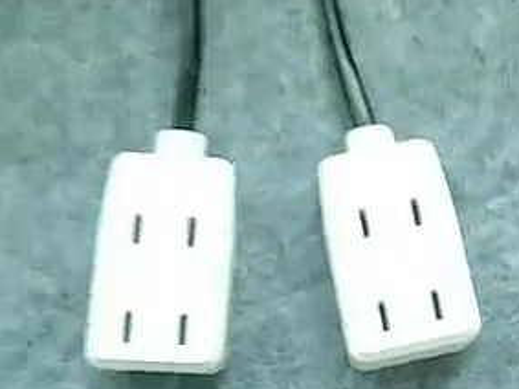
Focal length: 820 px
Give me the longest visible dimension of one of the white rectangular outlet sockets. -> Roughly 5.7cm.
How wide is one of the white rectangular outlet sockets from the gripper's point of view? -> Roughly 3.1cm.
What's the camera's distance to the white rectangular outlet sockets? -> Roughly 18.5cm.
